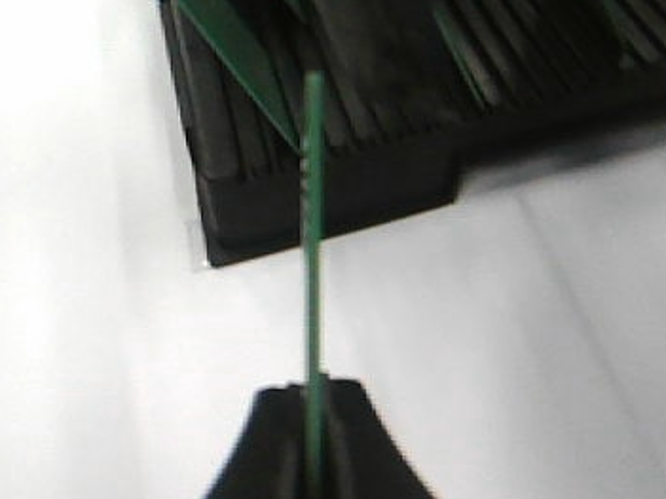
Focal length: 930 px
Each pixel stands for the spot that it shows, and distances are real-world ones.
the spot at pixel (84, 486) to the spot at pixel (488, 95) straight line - 18.4 cm
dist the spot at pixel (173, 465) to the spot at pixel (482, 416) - 9.4 cm
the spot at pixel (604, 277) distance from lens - 30.4 cm
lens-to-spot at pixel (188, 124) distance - 34.4 cm
